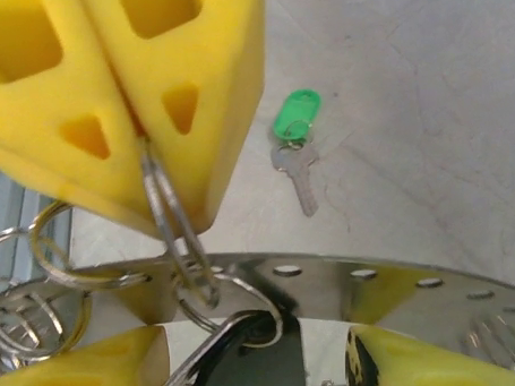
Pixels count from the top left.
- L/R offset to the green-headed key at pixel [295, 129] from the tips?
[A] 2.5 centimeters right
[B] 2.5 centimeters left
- [A] 2.5 centimeters right
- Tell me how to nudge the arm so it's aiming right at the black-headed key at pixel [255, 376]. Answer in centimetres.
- 0.0 centimeters left and 0.8 centimeters down
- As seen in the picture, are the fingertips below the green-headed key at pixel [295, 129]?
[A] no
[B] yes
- [B] yes
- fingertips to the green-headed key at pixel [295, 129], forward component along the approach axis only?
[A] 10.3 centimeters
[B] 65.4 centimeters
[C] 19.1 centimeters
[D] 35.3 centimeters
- [C] 19.1 centimeters
